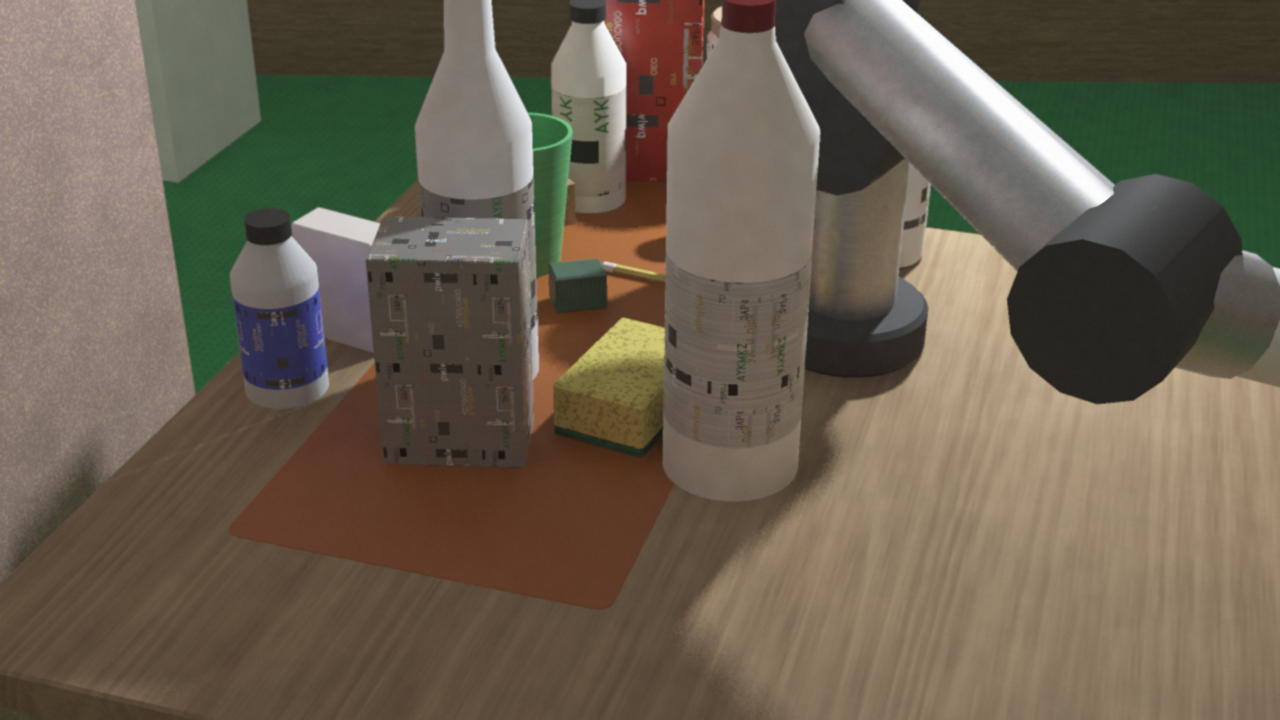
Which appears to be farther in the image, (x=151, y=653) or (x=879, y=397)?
(x=879, y=397)

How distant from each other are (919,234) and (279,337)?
0.511 meters

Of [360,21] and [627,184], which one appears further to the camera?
[360,21]

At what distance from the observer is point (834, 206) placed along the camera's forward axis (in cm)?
112.4

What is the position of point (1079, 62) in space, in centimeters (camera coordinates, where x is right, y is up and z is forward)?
(108.7, 73.6, 405.8)

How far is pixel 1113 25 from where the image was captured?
4.010 m

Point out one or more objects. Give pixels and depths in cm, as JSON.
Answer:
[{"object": "block", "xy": [577, 285], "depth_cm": 123.0}, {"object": "bottle", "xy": [278, 315], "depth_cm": 108.6}]

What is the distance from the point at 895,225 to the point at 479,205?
11.45 inches

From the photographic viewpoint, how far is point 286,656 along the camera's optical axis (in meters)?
0.902

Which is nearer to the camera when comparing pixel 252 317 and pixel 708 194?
pixel 708 194

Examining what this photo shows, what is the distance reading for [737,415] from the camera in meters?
0.998

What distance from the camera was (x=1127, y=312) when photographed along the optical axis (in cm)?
78.9

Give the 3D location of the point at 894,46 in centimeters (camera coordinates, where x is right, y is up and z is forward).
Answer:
(15.3, 18.9, 98.8)

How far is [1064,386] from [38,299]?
0.965 m

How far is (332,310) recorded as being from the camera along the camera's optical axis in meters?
1.187

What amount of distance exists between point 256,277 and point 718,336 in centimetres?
31.9

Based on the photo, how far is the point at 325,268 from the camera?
117.1cm

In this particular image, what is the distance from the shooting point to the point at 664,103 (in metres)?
1.411
